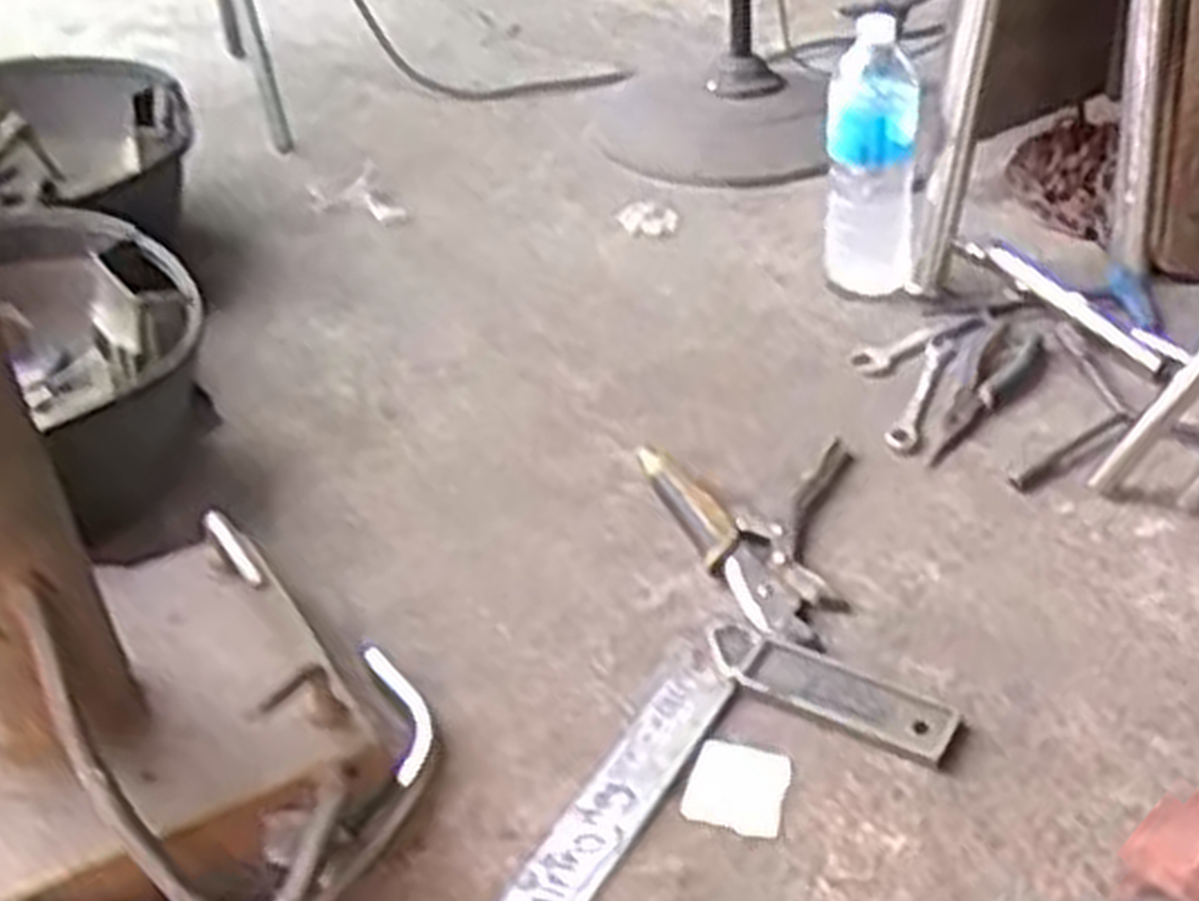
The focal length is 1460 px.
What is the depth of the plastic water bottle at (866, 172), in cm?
132.6
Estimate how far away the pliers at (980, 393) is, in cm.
123.5
